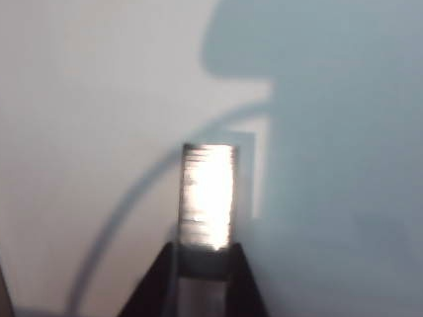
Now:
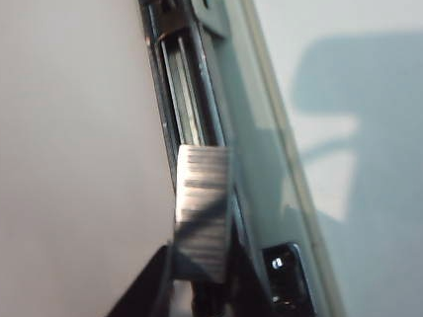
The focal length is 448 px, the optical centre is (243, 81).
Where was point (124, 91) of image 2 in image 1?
out of view
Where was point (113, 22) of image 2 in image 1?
out of view
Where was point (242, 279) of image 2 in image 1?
on the gripper
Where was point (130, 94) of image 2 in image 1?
out of view
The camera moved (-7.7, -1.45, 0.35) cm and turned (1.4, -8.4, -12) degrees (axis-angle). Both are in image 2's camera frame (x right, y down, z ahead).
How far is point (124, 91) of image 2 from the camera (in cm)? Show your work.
Same point in image 1: out of view, so can't triangulate
Depth ≈ 16.8 cm
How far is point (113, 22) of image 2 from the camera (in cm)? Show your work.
Same point in image 1: out of view, so can't triangulate
Depth ≈ 17.6 cm
